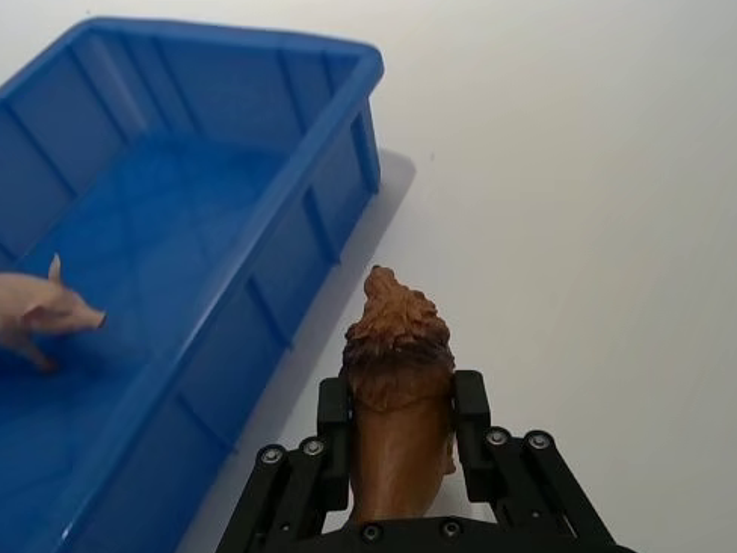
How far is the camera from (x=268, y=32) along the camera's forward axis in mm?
280

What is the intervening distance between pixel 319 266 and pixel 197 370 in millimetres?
85

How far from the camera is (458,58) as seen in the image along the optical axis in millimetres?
361

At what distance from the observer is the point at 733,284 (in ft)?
0.784

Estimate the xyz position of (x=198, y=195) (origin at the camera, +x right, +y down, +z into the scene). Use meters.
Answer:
(-0.090, -0.043, 0.316)

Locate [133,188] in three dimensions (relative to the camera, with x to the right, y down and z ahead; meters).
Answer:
(-0.129, -0.049, 0.327)

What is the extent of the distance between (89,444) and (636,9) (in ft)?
1.261

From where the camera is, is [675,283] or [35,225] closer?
[675,283]

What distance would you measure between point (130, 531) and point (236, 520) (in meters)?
0.075

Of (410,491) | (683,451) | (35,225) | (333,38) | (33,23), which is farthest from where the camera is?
(33,23)

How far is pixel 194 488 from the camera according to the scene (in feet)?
0.696

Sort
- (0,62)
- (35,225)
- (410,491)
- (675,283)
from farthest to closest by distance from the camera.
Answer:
(0,62), (35,225), (675,283), (410,491)

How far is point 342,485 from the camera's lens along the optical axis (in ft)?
0.479

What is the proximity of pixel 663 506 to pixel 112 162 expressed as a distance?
317 millimetres

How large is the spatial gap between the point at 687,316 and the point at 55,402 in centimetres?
26.3

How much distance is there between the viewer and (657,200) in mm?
271

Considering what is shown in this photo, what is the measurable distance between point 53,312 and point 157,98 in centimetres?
15.2

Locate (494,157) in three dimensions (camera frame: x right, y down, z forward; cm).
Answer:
(6.6, -6.2, 30.5)

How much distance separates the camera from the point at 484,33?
1.220 feet

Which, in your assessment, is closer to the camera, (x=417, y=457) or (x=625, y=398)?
(x=417, y=457)

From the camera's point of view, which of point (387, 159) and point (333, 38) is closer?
point (333, 38)

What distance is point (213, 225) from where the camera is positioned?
301 mm

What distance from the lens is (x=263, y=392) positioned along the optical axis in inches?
9.55
